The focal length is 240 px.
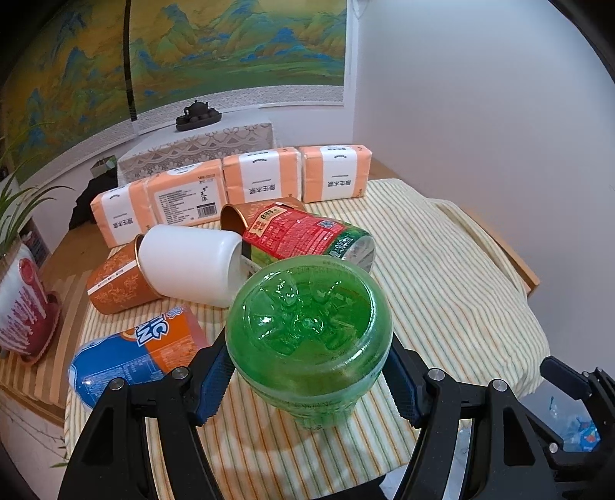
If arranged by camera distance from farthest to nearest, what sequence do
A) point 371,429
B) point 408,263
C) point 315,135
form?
point 315,135, point 408,263, point 371,429

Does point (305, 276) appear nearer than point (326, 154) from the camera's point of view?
Yes

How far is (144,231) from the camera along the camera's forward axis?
0.299 meters

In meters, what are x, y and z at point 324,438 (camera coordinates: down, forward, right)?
(0.132, 0.140, 0.011)

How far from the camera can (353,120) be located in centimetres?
160.5

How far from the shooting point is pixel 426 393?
0.220ft

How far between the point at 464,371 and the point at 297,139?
178.5 centimetres

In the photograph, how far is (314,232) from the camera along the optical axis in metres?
0.179

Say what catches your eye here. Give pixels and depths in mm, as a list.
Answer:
- green bottle (308,331): 80 mm

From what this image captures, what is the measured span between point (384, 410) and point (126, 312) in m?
0.284

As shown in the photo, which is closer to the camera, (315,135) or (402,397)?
(402,397)

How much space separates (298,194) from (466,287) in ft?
0.911

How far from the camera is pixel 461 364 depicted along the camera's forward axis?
0.178 m

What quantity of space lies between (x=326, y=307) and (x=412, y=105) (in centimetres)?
134.6

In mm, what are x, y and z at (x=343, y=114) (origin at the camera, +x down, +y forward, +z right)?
(-1129, 1550, 261)

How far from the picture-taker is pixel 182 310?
0.146 m

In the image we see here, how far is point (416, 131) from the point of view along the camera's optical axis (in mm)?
1021

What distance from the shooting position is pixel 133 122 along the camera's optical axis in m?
1.084
